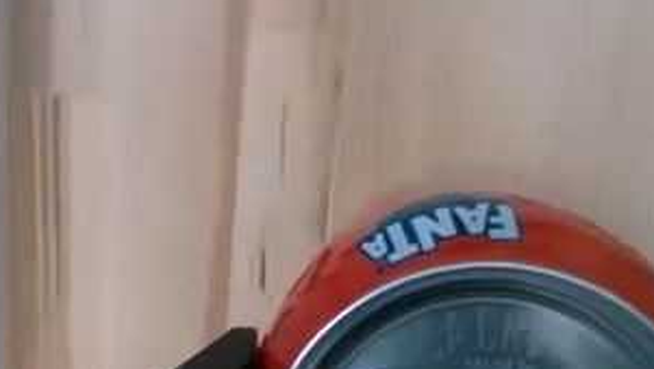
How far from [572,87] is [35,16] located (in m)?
0.184

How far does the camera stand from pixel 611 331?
0.241 feet

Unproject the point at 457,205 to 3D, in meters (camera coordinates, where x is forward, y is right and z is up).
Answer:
(0.089, 0.017, -0.003)

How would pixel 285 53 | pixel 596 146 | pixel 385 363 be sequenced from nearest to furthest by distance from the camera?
pixel 385 363 < pixel 596 146 < pixel 285 53

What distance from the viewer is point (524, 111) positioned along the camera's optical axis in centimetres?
19.2

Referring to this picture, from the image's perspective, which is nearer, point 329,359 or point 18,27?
point 329,359

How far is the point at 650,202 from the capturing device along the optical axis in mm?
188

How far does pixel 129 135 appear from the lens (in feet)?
0.836

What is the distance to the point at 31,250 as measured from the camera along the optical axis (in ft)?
0.863

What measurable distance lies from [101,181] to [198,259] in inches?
1.77

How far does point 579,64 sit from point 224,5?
12.1cm

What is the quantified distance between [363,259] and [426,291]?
10 mm

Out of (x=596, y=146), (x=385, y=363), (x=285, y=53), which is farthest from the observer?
(x=285, y=53)

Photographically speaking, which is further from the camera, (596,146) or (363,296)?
(596,146)

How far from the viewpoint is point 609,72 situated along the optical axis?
0.188 m

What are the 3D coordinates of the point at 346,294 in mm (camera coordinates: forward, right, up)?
(79, 2, -12)

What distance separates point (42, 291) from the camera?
0.865 feet

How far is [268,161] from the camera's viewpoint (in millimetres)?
248

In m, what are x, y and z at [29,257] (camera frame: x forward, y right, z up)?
(0.263, -0.110, -0.027)

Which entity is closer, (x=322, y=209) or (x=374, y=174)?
(x=374, y=174)

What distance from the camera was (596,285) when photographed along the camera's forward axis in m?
0.074

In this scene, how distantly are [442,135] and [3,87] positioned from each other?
16.3cm

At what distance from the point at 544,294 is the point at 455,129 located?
0.124 meters
